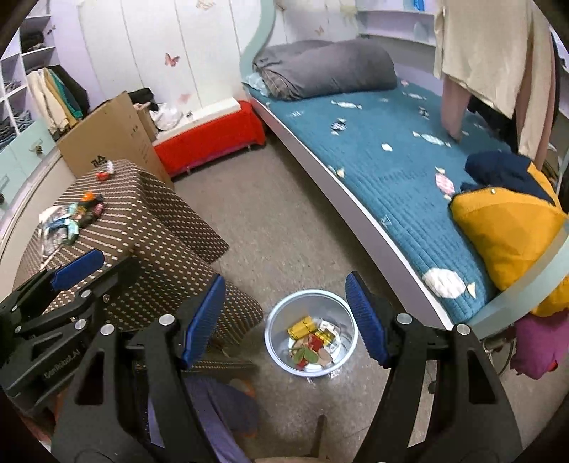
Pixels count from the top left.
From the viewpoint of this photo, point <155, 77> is 1189 mm away.
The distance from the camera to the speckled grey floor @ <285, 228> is 1089 mm.
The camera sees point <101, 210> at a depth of 256 mm.
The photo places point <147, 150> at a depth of 1103 mm.
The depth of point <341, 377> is 609 mm.
